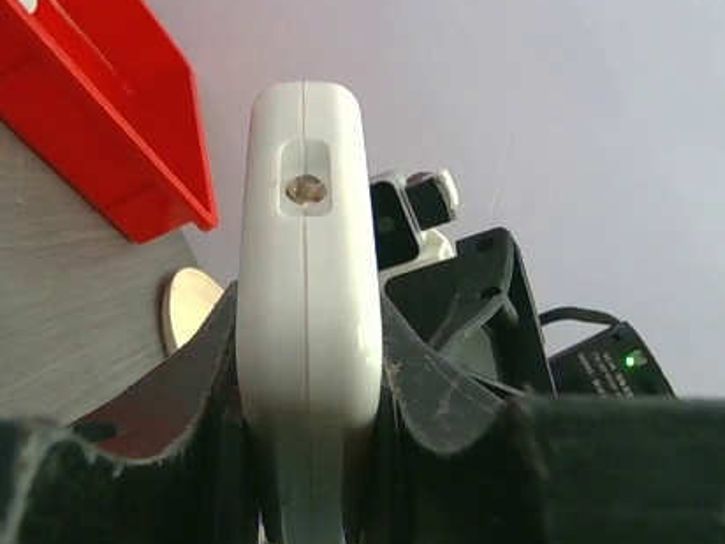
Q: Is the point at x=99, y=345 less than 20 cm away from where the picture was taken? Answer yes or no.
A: no
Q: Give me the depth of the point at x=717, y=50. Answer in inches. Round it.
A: 29 in
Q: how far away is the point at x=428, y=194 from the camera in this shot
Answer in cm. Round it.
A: 33 cm
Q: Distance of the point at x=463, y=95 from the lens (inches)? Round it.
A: 30 in
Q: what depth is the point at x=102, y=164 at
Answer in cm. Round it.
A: 54 cm
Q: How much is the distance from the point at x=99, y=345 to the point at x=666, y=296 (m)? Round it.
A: 0.58 m
